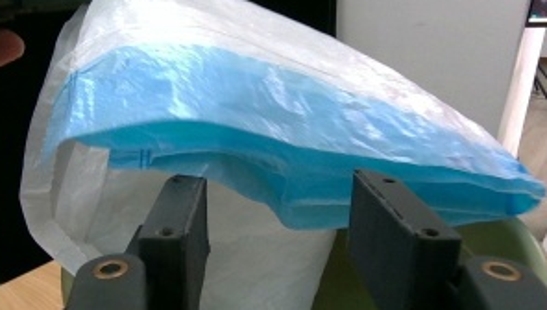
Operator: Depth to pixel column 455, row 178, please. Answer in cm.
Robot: Roughly 12.9 cm
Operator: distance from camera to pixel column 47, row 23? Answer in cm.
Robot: Roughly 102.5 cm
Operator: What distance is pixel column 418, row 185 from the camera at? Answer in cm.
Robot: Roughly 12.9 cm
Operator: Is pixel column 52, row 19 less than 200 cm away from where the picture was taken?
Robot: Yes
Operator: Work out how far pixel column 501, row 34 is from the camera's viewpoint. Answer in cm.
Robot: Roughly 158.9 cm
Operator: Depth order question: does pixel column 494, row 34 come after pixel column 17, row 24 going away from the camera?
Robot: Yes
